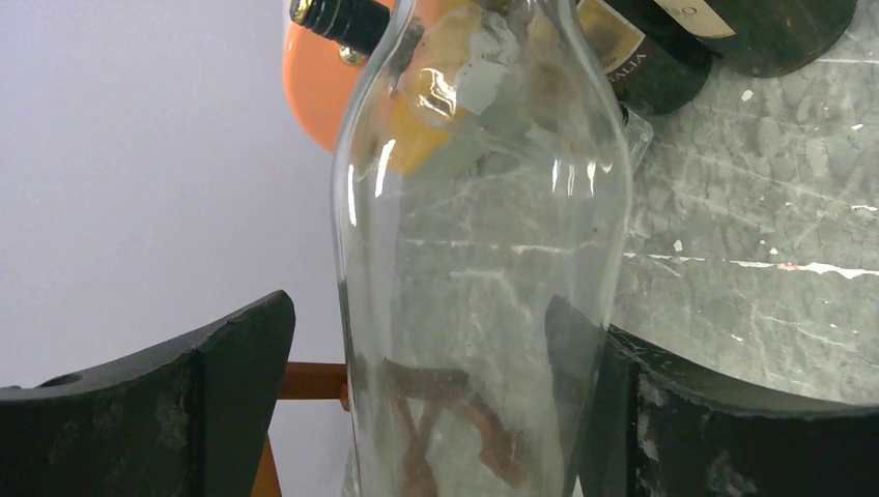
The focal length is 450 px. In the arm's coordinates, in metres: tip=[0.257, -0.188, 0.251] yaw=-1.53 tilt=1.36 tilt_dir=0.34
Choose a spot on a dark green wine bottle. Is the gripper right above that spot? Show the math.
Dark green wine bottle: at (654, 59)
Going straight down, the gripper lands at: (735, 352)
Error right in the picture ≈ 0.012 m, after correcting for the viewing angle (in raw pixels, the point is left of the landing spot)
Error up in the picture ≈ 0.188 m
Picture right, in the arm's axes = (cos(yaw), sin(yaw)) = (cos(-1.53), sin(-1.53)) = (0.041, -0.999)
Picture up, in the arm's axes = (-sin(yaw), cos(yaw)) = (0.999, 0.041)
Move = error right · picture right + error up · picture up = 0.012 · (0.041, -0.999) + 0.188 · (0.999, 0.041) = (0.188, -0.004) m
New position = tip + move = (0.257, -0.188) + (0.188, -0.004) = (0.445, -0.192) m
Distance to move = √(0.188² + (-0.004)²) = 0.188 m
Lined up (within 0.02 m)? 0.188 ≥ 0.02, so no
